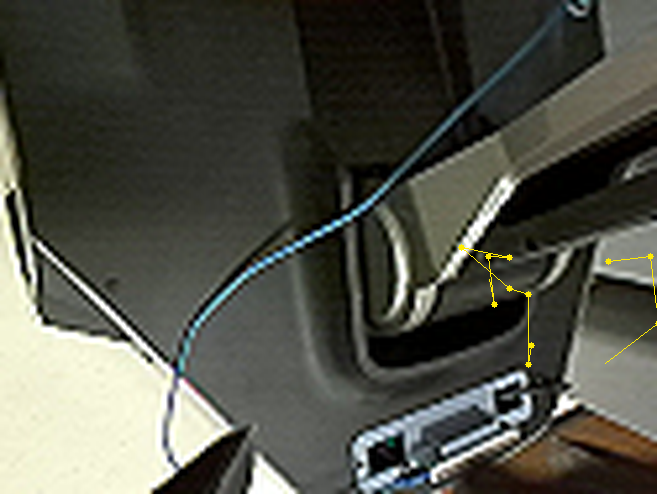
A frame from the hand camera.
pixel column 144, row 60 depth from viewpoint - 14 inches
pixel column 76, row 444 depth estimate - 25 inches
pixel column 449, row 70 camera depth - 20 inches
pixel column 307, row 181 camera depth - 15 inches
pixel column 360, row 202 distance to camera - 15 inches
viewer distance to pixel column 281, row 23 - 15 inches
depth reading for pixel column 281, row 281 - 15 inches
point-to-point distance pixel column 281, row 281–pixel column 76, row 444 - 18 inches
